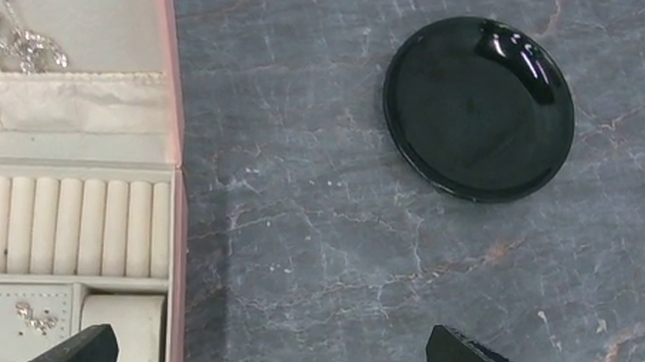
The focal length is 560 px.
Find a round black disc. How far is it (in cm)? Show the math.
Position in the image: (479, 107)
Endpoints: (408, 38), (550, 180)
Size in pixels = √((550 - 408)² + (180 - 38)²) = 201 px
Actual size ≈ 15.1 cm
Distance from the camera = focal length × actual size / size in pixels = 560 × 15.1 / 201 = 42.1 cm
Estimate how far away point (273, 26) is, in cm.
43.3
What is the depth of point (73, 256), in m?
0.316
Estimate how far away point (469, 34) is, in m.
0.432
